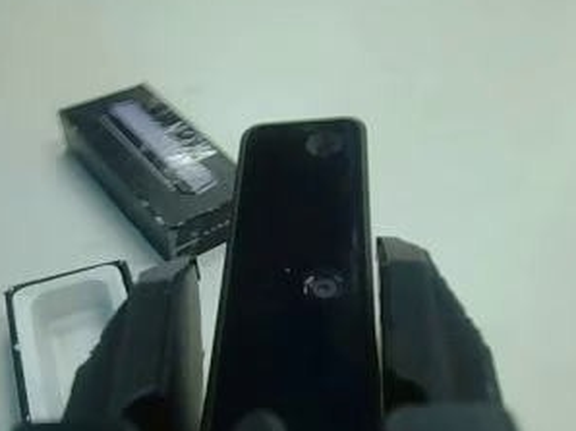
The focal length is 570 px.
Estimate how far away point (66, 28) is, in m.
0.427
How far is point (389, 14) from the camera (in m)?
0.464
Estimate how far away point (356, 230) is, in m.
0.105
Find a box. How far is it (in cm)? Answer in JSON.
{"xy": [64, 337], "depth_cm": 24.1}
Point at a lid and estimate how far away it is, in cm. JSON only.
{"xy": [149, 161], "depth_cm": 28.9}
